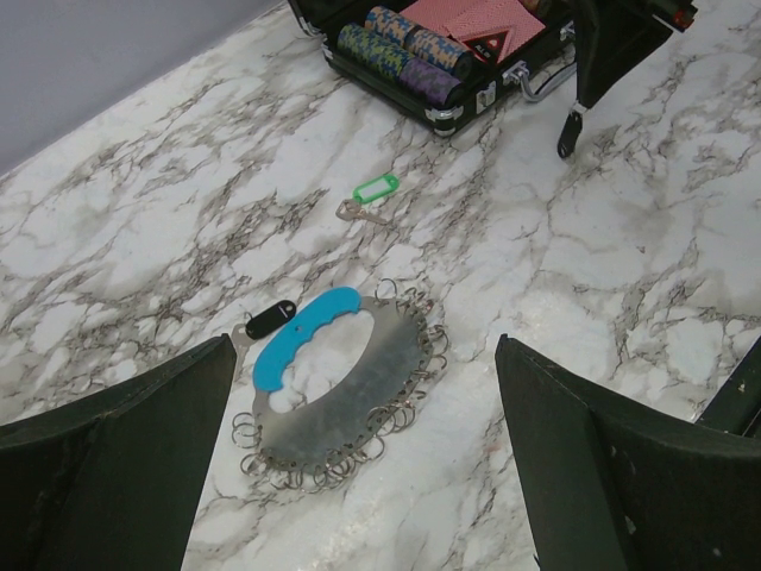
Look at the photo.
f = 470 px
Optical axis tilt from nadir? Around 30 degrees.
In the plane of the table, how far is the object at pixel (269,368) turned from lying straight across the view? Around 46 degrees.
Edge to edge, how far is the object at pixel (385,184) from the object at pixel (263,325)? Around 0.12m.
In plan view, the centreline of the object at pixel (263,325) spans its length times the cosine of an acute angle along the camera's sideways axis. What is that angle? Around 36 degrees.
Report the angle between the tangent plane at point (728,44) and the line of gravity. Around 90 degrees.
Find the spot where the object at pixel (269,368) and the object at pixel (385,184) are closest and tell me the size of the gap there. Around 0.10m.
